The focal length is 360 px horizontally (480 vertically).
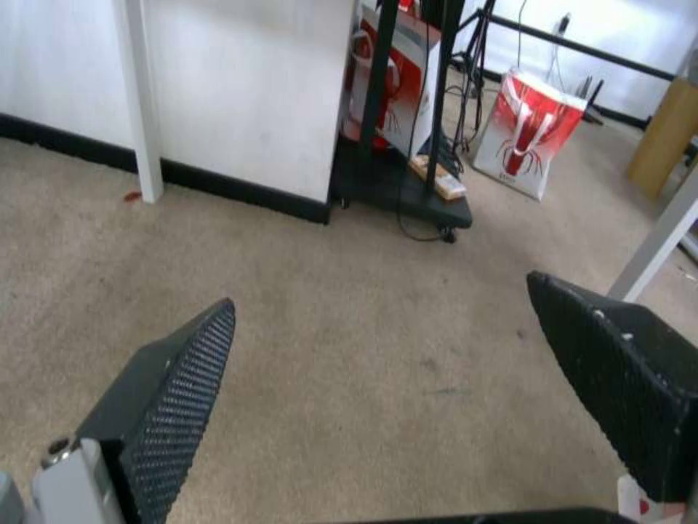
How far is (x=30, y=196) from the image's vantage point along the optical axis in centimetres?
77.2

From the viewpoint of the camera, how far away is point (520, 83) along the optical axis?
1286 millimetres

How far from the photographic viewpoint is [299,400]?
0.61 meters

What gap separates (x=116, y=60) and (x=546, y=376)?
110.6 centimetres

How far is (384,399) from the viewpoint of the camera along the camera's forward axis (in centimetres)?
64.7

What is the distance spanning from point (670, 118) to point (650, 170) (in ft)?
0.62

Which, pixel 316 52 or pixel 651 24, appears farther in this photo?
pixel 651 24

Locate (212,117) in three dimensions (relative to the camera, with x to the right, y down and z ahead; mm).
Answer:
(-331, -274, 836)

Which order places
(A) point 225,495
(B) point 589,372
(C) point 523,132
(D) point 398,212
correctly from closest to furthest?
1. (B) point 589,372
2. (A) point 225,495
3. (D) point 398,212
4. (C) point 523,132

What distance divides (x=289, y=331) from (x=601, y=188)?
1.68 meters

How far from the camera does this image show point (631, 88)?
2.65 metres

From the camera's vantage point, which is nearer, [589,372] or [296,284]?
[589,372]

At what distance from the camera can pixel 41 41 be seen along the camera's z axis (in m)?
0.78

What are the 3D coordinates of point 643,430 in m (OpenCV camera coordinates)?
(0.061, 0.025, 0.073)

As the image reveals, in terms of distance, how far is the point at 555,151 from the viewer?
1.30 metres

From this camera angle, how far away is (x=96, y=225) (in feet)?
2.50

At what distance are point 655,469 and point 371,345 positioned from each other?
0.66 meters

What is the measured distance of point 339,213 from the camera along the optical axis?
1004mm

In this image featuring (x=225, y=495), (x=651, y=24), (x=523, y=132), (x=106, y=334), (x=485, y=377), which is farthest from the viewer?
(x=651, y=24)

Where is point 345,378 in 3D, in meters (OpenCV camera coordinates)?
(-0.010, 0.150, 0.656)

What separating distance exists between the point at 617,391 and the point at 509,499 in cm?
59.8

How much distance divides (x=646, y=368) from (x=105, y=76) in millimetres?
1031
